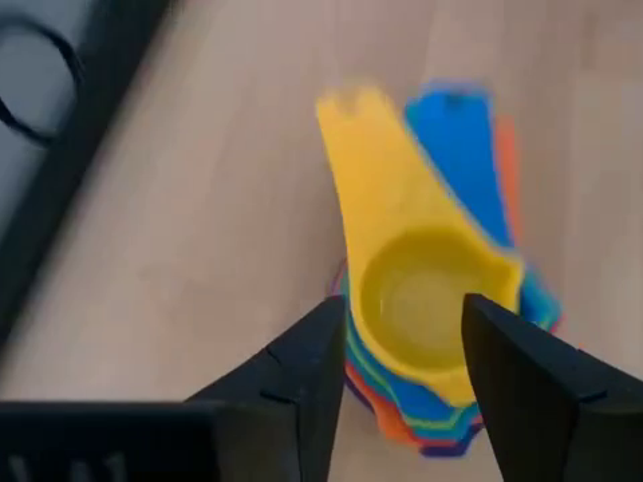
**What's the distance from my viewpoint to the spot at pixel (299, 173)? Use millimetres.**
238

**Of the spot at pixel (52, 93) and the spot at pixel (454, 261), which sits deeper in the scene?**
spot at pixel (52, 93)

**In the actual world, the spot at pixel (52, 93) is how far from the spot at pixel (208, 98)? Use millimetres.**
87

